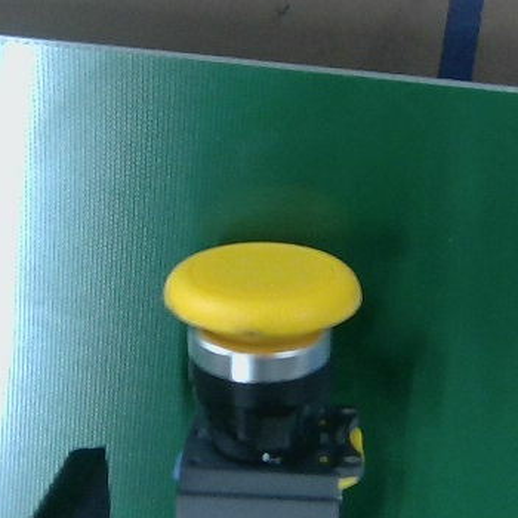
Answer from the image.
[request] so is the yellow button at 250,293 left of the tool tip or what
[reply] Yep
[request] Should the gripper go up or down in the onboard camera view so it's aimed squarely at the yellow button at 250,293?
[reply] Up
